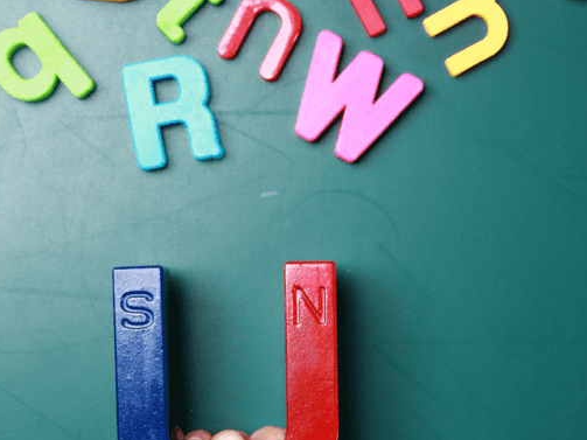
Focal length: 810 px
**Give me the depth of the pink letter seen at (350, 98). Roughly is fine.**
308 mm

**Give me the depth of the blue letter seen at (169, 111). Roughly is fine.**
310 mm

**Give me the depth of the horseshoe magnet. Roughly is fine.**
276 mm

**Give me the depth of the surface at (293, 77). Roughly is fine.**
313 mm

